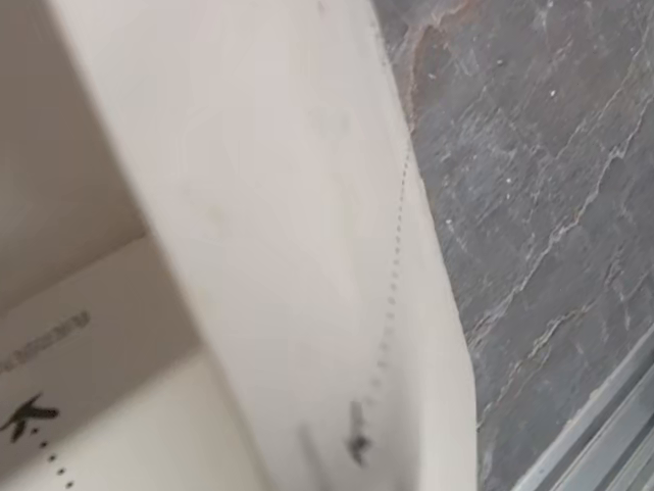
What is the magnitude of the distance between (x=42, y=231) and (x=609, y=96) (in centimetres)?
16.3

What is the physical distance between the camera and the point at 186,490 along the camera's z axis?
0.14 m

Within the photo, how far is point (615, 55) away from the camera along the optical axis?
7.78 inches

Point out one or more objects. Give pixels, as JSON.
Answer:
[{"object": "postcard", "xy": [245, 136]}]

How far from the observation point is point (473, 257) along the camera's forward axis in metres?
0.18

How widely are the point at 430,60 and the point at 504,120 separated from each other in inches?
1.29

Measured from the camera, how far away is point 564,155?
193mm

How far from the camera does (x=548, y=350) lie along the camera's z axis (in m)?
0.21

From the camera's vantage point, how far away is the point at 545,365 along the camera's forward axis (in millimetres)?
214

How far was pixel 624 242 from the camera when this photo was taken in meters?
0.23

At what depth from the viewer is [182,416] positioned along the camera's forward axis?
0.14 meters

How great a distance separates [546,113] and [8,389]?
0.14 metres

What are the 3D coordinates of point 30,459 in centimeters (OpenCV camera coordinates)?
(-4.7, 3.2, 12.3)

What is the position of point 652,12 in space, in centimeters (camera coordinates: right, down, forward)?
(10.7, -7.1, 20.5)

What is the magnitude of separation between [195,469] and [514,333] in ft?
0.33
